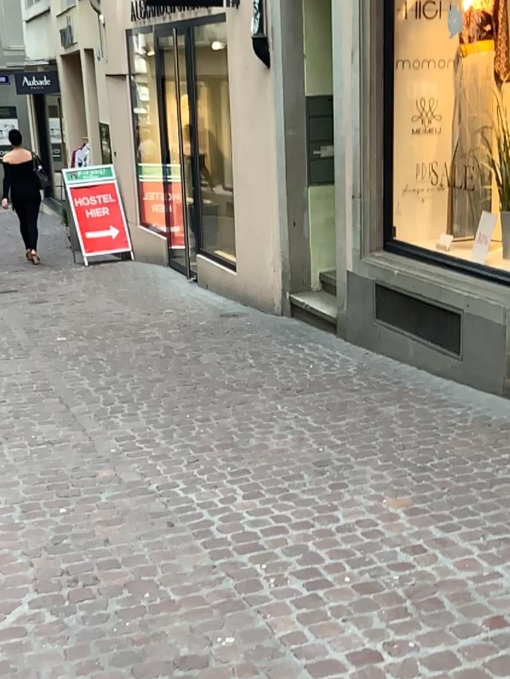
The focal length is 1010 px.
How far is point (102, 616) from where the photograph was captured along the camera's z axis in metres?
3.18

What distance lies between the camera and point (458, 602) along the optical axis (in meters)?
3.11

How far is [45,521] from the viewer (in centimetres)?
405

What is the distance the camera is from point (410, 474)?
14.2 ft

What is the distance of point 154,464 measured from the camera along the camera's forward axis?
465cm

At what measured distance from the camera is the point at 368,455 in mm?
4597

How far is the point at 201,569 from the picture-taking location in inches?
139

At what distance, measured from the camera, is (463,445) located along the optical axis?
15.1 feet

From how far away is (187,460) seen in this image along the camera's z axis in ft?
15.4
